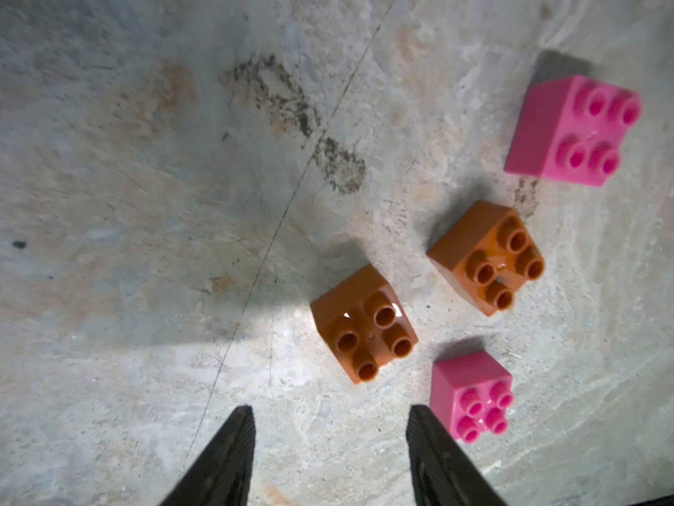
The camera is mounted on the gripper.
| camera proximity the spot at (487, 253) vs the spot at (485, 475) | the spot at (487, 253) |
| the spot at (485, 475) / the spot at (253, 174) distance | 9.0 inches |
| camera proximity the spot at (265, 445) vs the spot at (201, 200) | the spot at (201, 200) |
